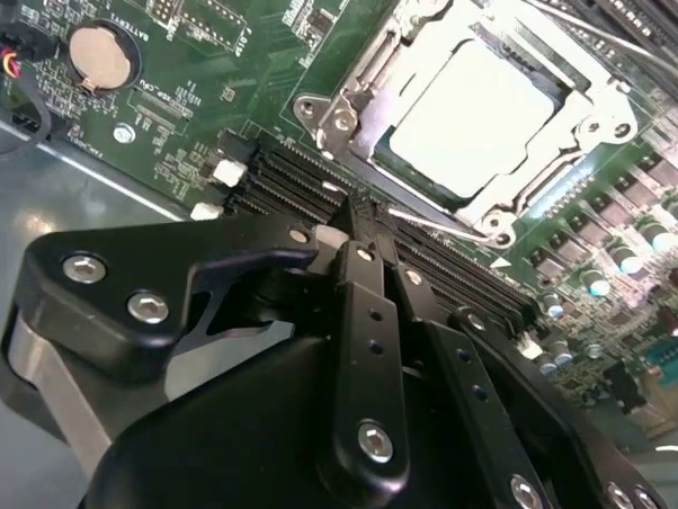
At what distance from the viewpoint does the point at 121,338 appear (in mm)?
63

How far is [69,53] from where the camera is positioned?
0.144 metres

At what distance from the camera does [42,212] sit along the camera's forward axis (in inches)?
5.63

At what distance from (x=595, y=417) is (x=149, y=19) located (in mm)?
269

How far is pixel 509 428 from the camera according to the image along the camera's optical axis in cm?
7.9

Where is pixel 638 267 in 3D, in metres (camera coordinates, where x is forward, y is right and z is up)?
(0.178, 0.118, -0.005)

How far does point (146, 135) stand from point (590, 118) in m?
0.155

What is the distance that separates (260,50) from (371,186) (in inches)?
2.44

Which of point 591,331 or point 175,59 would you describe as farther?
point 591,331

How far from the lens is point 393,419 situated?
68mm

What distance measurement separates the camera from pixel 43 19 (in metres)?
0.141

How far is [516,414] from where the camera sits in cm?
10.0

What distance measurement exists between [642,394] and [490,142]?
0.479ft

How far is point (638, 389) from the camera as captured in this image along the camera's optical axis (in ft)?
0.680

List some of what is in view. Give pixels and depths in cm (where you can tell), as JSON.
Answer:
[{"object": "thin wire lever", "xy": [422, 220]}, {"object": "coin battery", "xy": [101, 53], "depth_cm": 14.1}, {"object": "cpu cover", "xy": [349, 105], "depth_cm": 14.8}]

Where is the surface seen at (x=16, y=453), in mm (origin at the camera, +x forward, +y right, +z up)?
(247, -183, -113)

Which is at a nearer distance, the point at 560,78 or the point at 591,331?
the point at 560,78
